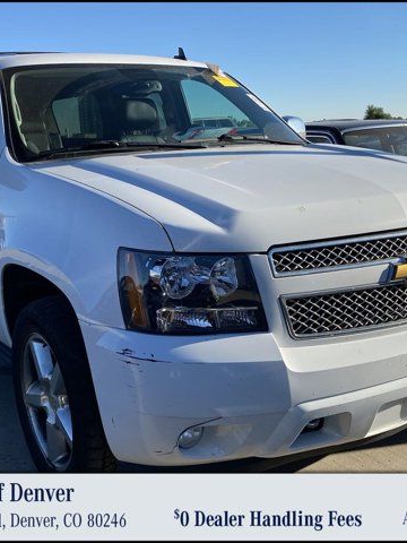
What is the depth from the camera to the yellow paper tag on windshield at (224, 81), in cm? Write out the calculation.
Opposite edges: (213, 76), (238, 87)
Physical size parallel to the image plane ≈ 17.7 cm
Size in the image = √((238 - 213)² + (87 - 76)²) = 27 px
Focal length ≈ 610 px
Depth = focal length · physical size / size in the image = 610 · 17.7 / 27 = 399.9 cm
